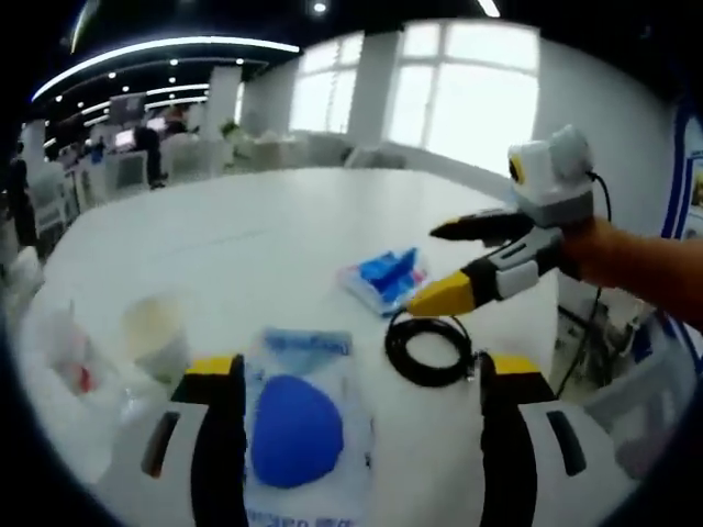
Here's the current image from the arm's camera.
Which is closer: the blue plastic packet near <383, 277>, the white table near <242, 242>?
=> The blue plastic packet sits closer.
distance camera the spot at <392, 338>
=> Maybe 0.261 meters.
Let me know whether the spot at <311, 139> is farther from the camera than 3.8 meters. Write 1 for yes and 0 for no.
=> 0
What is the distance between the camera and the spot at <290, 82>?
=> The spot at <290, 82> sits about 3.454 meters away.
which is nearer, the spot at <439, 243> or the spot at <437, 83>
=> The spot at <439, 243>, I think.
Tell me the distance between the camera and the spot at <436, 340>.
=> It's 0.274 meters away.
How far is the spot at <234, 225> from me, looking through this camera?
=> Depth: 0.461 meters.
